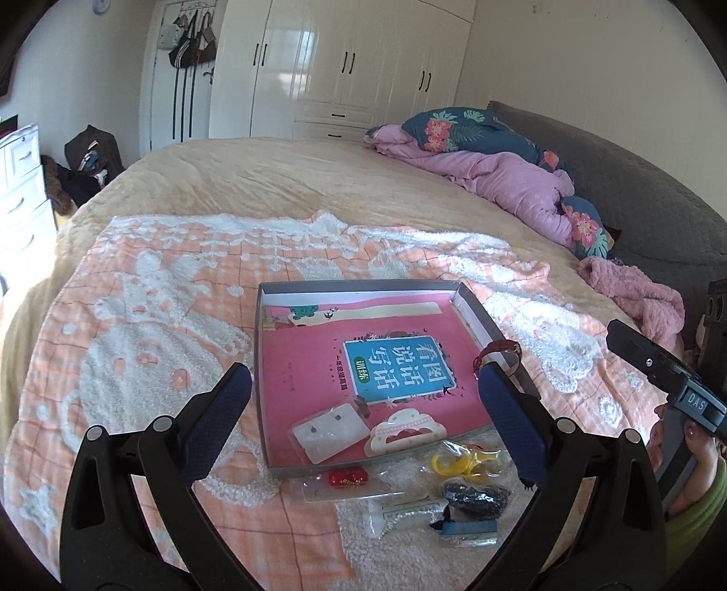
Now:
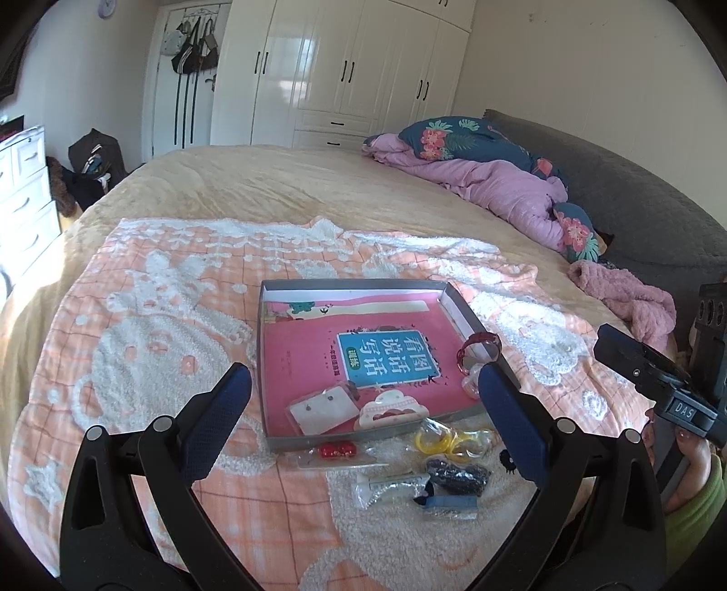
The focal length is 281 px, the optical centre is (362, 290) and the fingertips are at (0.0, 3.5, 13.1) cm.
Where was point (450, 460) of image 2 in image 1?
[469, 482]
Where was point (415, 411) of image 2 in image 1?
[432, 431]
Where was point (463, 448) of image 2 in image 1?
[482, 468]
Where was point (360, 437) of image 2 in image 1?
[372, 462]
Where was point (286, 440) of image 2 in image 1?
[290, 469]
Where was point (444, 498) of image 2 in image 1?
[463, 525]
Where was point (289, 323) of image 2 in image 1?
[290, 330]
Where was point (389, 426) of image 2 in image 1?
[404, 450]
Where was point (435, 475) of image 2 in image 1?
[453, 500]
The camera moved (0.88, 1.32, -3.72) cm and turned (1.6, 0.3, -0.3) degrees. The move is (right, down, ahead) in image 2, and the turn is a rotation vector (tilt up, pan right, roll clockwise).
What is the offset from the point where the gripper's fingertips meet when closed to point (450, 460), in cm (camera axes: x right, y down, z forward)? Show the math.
In image 1: (469, 482)
Lens distortion: too large to triangulate
Depth by eye ≈ 22.9 cm
Right of the camera ≈ 8.6 cm
Down from the camera ≈ 16.7 cm
Offset = (right, down, depth) − fingertips = (8.6, 16.7, 22.9) − (0.0, 3.5, 13.1) = (8.6, 13.2, 9.8) cm
Would the fingertips close on that exact spot? no
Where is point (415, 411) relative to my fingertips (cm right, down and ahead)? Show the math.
In image 1: (432, 431)
Lens distortion: too large to triangulate
Depth by eye ≈ 26.9 cm
Right of the camera ≈ 5.5 cm
Down from the camera ≈ 12.7 cm
Offset = (right, down, depth) − fingertips = (5.5, 12.7, 26.9) − (0.0, 3.5, 13.1) = (5.5, 9.2, 13.8) cm
Would the fingertips close on that exact spot? no
